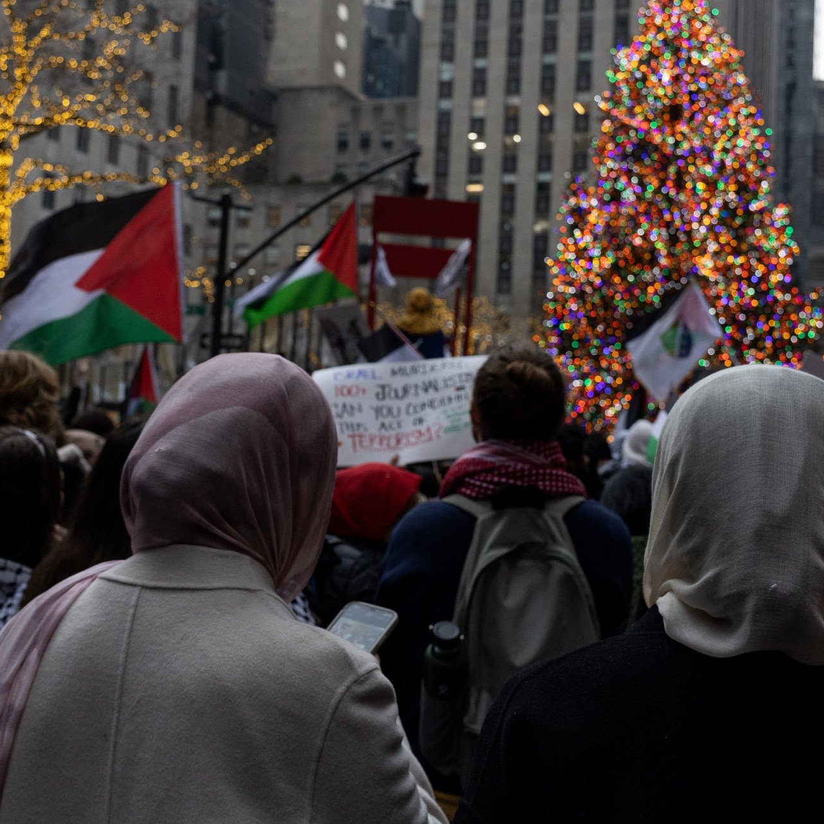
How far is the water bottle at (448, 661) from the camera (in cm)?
387.9
